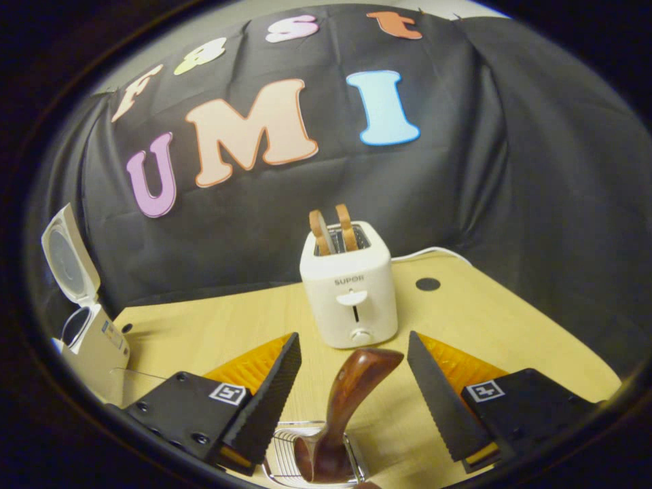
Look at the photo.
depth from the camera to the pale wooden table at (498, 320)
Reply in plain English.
I'd say 27.0 cm.

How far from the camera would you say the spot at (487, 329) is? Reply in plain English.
Estimated at 26.3 cm.

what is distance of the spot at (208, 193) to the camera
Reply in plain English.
Its depth is about 57.2 cm.

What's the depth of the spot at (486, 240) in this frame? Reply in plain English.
55.5 cm.

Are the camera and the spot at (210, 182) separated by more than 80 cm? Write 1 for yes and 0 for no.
0

